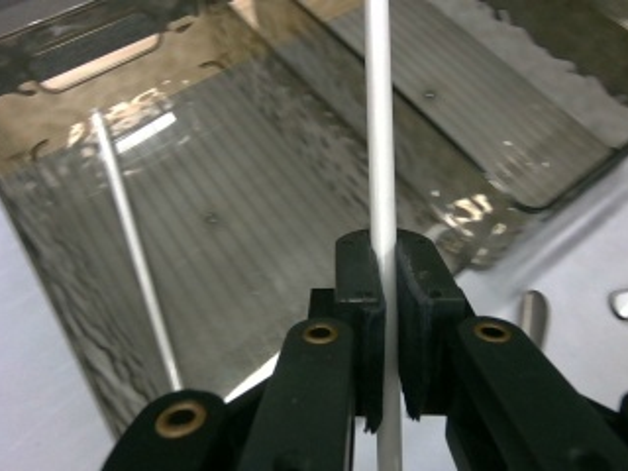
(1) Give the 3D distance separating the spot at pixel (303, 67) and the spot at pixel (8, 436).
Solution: 275 millimetres
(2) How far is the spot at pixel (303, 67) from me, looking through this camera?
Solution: 301 millimetres
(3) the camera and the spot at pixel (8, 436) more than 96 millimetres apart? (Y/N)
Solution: Y
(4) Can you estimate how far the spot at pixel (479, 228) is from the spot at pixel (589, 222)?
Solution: 104 millimetres
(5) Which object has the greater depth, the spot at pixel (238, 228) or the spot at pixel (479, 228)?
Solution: the spot at pixel (238, 228)
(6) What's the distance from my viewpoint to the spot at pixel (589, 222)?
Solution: 266 millimetres
